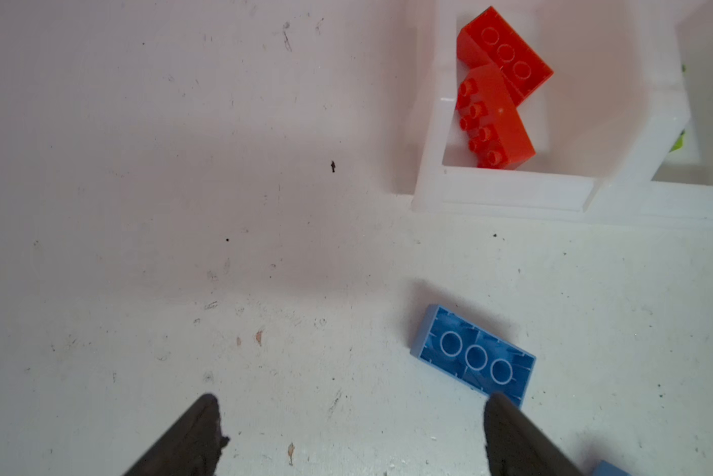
Am I closer to the blue brick at pixel [455, 346] or to the red lego at pixel [488, 41]?
the blue brick
